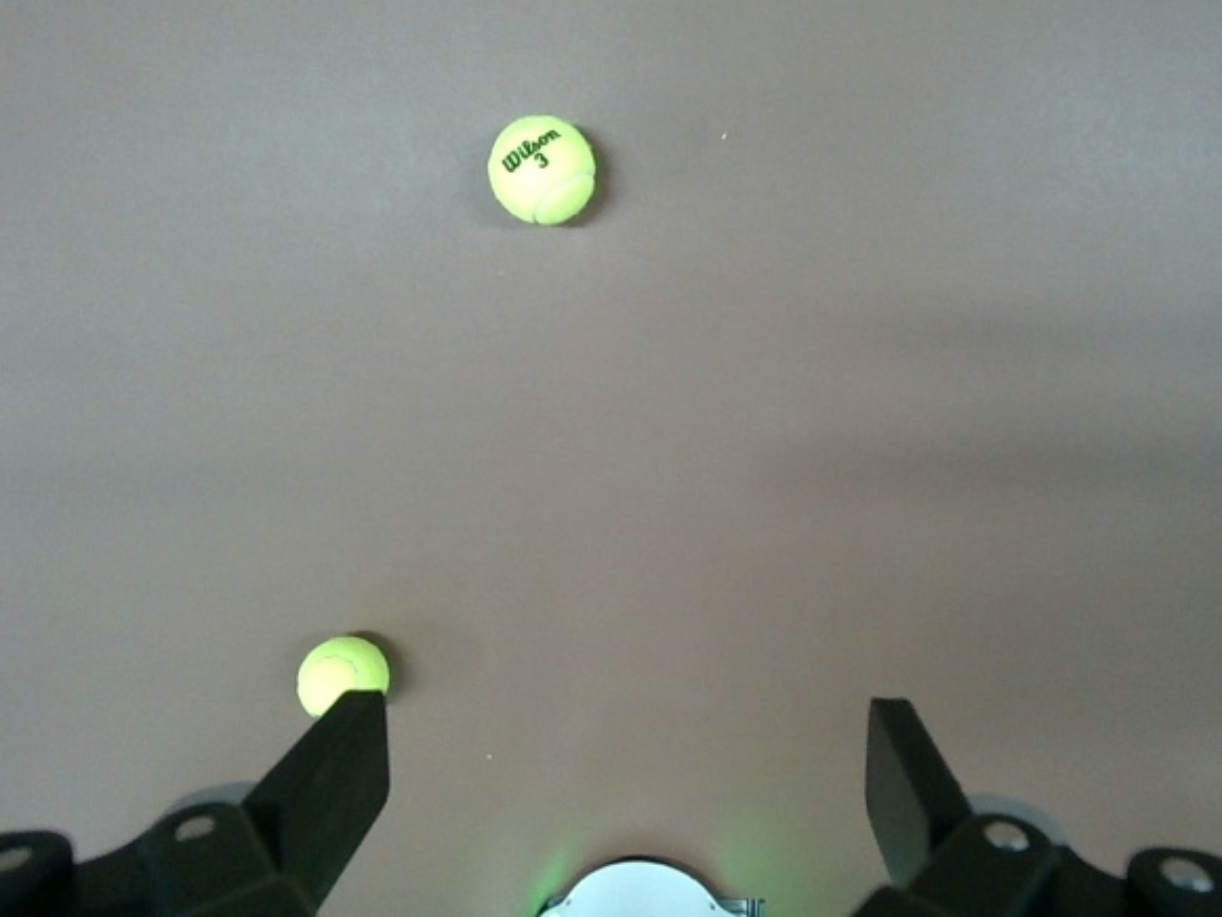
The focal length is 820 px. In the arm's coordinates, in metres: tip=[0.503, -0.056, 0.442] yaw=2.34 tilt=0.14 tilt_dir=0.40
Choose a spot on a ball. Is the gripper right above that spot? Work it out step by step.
Ball: at (539, 169)
Going straight down, the gripper lands at: (695, 389)
Offset right in the picture ≈ -0.093 m
Offset up in the picture ≈ 0.151 m
Picture right, in the arm's axes = (cos(yaw), sin(yaw)) = (cos(2.34), sin(2.34)) = (-0.696, 0.718)
Picture up, in the arm's axes = (-sin(yaw), cos(yaw)) = (-0.718, -0.696)
Move = offset right × picture right + offset up × picture up = -0.093 × (-0.696, 0.718) + 0.151 × (-0.718, -0.696) = (-0.044, -0.172) m
New position = tip + move = (0.503, -0.056) + (-0.044, -0.172) = (0.459, -0.228) m
Length of the move = √((-0.044)² + (-0.172)²) = 0.178 m
Lined up (within 0.02 m)? 0.178 ≥ 0.02, so no
